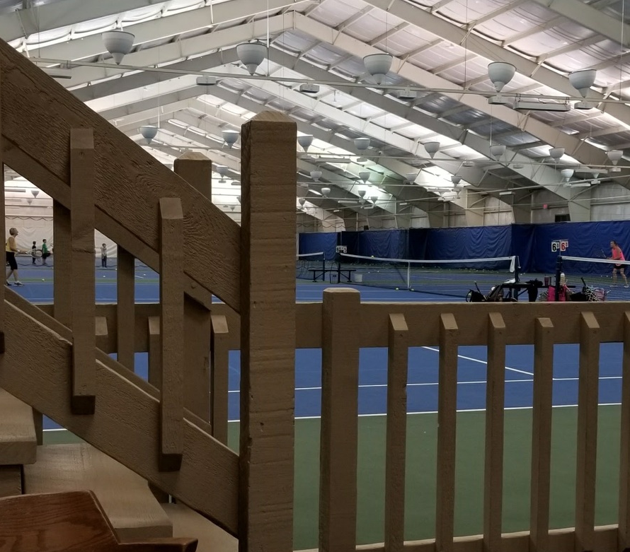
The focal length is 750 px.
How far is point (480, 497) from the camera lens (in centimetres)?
398

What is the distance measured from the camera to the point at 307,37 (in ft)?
72.8

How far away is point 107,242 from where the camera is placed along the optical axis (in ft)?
168

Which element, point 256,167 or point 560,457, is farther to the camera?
point 560,457

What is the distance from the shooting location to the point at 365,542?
10.9ft

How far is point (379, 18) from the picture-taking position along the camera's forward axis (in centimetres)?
1951

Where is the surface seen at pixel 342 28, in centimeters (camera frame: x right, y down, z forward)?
(76, -690, 2088)

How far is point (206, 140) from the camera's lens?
36743 millimetres

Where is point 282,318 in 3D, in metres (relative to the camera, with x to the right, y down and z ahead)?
(-0.07, 0.10, 1.69)

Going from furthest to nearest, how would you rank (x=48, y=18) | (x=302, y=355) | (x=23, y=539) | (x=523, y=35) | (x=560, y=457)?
(x=523, y=35)
(x=48, y=18)
(x=302, y=355)
(x=560, y=457)
(x=23, y=539)

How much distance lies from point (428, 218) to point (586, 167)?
1723cm

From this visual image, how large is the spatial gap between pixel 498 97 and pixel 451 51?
288cm

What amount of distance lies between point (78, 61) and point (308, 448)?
50.8ft

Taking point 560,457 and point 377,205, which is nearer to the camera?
point 560,457

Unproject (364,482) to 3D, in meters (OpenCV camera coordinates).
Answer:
(0.28, 1.16, 4.20)

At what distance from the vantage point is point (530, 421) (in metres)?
5.73

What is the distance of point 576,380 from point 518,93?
1267 centimetres

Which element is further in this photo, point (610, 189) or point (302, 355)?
point (610, 189)

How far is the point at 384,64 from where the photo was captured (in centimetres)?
1243

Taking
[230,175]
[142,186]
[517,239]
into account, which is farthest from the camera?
[230,175]

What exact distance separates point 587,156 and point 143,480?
87.8ft

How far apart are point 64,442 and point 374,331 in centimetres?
318

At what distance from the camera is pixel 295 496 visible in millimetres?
3930
